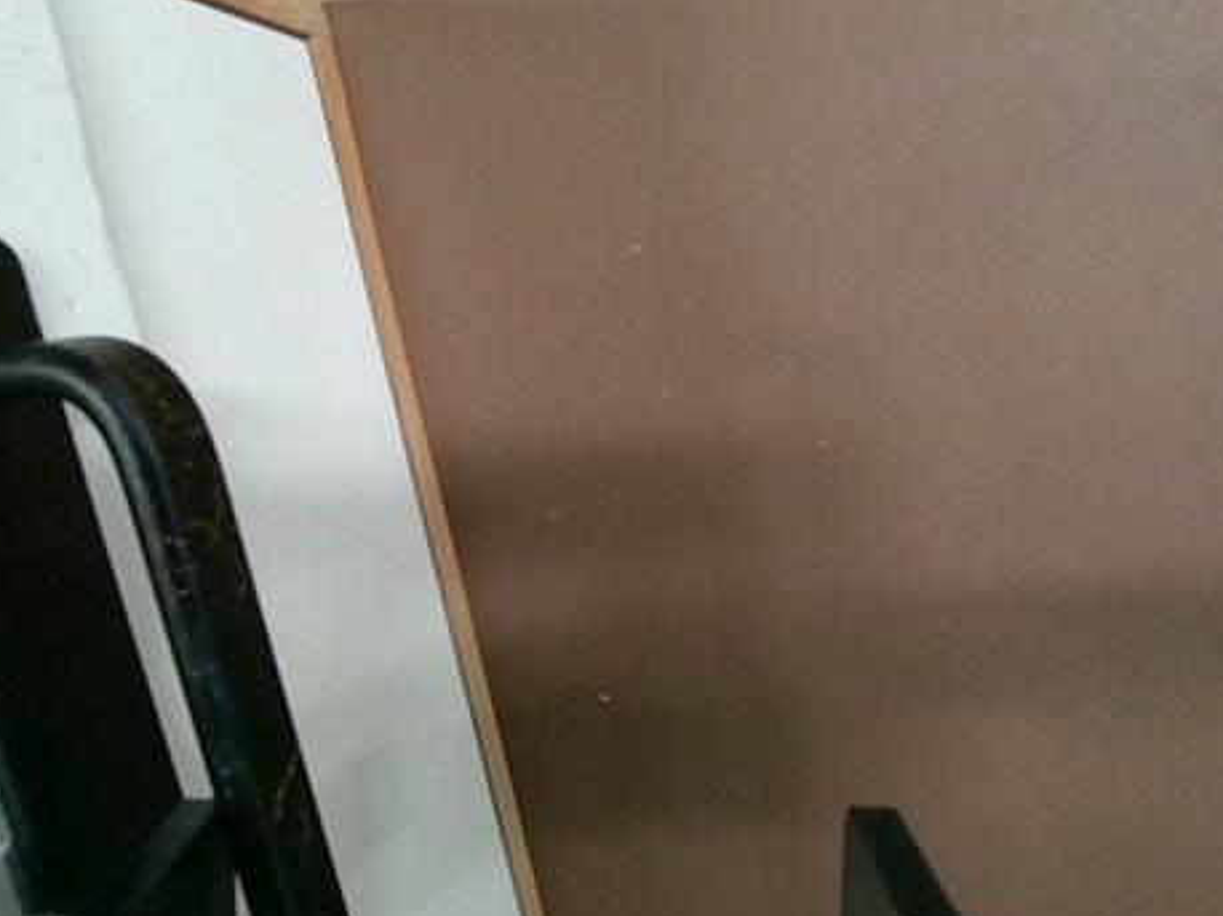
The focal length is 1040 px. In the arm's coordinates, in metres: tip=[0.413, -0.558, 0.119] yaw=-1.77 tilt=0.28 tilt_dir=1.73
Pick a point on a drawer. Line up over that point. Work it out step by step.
Drawer: pixel (249, 626)
Spot straight below the gripper: (690, 614)
Gap right in the picture ≈ -0.030 m
Gap up in the picture ≈ 0.047 m
Picture right, in the arm's axes = (cos(yaw), sin(yaw)) = (cos(-1.77), sin(-1.77)) = (-0.198, -0.980)
Picture up, in the arm's axes = (-sin(yaw), cos(yaw)) = (0.980, -0.198)
Move = gap right * picture right + gap up * picture up = -0.030 * (-0.198, -0.980) + 0.047 * (0.980, -0.198) = (0.052, 0.020) m
Target = tip + move = (0.413, -0.558) + (0.052, 0.020) = (0.465, -0.538) m
Distance to move = sqrt(0.052^2 + 0.020^2) = 0.056 m
Lined up before the move (within 0.02 m)? 0.056 >= 0.02, so no
